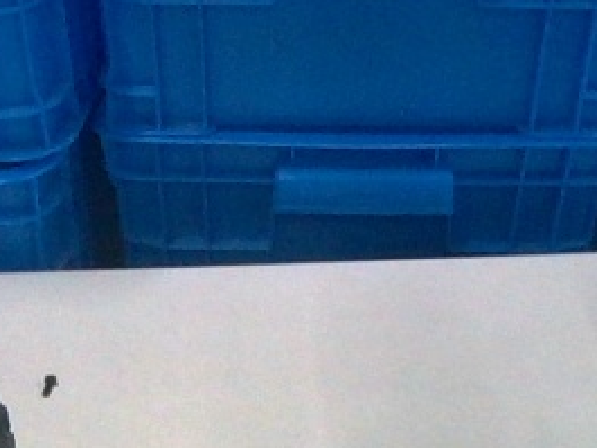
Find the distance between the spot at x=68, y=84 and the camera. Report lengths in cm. 50 cm
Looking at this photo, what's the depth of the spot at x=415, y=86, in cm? 51 cm
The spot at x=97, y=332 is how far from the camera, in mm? 465 mm
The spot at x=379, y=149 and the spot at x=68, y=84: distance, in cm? 18 cm
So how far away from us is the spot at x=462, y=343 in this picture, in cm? 46 cm
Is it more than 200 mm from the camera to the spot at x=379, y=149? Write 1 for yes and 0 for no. 1
